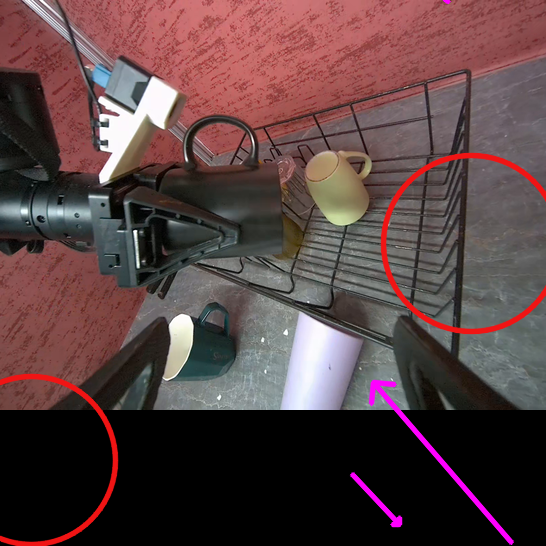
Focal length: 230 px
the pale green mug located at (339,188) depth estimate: 13 in
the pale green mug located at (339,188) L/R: right
